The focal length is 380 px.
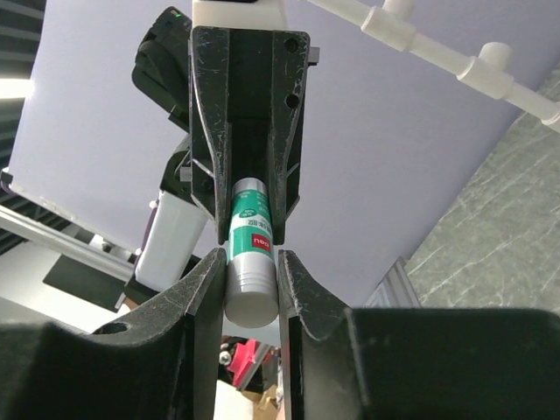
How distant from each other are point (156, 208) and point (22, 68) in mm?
3130

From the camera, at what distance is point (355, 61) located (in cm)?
67.3

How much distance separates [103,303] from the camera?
0.983 meters

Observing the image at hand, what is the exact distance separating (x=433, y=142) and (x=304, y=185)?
25.7 cm

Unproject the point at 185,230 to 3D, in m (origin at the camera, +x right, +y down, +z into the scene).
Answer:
(-0.104, 0.022, 0.414)

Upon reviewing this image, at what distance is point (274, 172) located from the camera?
18.5 cm

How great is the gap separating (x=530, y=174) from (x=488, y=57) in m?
0.199

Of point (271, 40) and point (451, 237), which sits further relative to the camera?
point (451, 237)

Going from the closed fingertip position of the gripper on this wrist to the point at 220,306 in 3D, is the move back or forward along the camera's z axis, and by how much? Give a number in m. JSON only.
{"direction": "back", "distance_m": 0.021}

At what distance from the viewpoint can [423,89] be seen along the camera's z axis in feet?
2.251

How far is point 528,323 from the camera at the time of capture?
0.112 feet

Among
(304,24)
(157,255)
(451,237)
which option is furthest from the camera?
(451,237)

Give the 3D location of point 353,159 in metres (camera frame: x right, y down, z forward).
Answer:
(0.144, -0.098, 0.746)

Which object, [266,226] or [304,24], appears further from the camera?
[304,24]

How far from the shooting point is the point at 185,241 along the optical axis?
0.427 metres

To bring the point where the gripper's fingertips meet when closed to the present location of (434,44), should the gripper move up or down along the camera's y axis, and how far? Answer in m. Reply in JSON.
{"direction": "up", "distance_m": 0.232}

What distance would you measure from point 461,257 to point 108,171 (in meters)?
0.737

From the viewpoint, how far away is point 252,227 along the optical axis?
0.516 ft

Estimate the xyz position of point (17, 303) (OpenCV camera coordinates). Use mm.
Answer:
(-2296, 815, 3231)

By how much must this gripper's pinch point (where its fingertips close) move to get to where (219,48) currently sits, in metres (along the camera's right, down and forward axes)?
(-0.024, -0.107, 0.058)

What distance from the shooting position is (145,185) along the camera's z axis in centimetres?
84.4

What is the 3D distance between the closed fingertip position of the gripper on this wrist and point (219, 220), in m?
0.035

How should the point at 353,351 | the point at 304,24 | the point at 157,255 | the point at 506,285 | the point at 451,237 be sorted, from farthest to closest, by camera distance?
the point at 451,237, the point at 304,24, the point at 506,285, the point at 157,255, the point at 353,351

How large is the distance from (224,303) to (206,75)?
131 mm

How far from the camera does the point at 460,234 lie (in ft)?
2.208

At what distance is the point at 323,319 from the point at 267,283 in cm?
5.6

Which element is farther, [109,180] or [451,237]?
[109,180]
